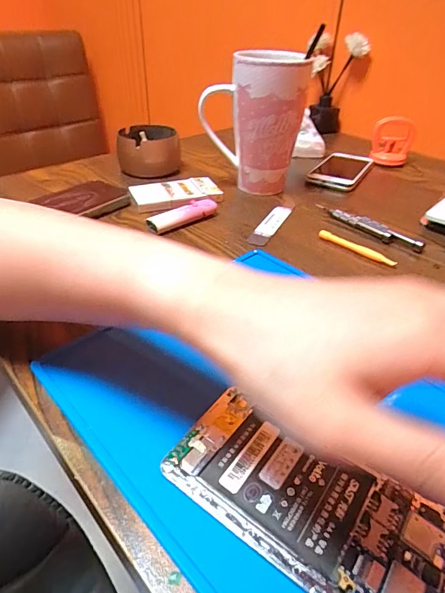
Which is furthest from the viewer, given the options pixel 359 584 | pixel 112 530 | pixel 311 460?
pixel 311 460

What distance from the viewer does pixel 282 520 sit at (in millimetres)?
185

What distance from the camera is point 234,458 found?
20.8 centimetres

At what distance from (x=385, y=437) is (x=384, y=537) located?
3.42 inches

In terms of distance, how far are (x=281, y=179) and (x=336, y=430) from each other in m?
0.423

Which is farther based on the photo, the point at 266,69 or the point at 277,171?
the point at 277,171

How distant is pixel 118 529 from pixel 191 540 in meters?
0.035

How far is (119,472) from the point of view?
20.7 centimetres

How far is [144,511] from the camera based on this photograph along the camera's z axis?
0.630 ft

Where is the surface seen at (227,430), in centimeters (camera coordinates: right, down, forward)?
(0.3, 7.6, 22.0)

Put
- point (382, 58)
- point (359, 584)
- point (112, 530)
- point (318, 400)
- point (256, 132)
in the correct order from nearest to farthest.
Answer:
point (318, 400) < point (359, 584) < point (112, 530) < point (256, 132) < point (382, 58)

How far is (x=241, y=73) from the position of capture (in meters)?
0.419

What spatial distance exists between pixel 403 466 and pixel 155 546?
4.91 inches

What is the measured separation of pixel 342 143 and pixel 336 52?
0.528ft

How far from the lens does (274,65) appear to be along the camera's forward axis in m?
0.408

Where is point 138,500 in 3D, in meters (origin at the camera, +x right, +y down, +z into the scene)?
(-0.042, 0.103, 0.196)

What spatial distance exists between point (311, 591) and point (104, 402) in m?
0.146

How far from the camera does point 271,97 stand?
42.0cm

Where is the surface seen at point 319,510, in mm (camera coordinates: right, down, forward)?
(47, 103, 189)

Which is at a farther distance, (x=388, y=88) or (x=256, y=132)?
(x=388, y=88)

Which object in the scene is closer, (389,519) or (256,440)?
(389,519)

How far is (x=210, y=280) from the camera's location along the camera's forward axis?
16.0cm

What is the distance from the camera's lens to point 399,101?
0.909 meters
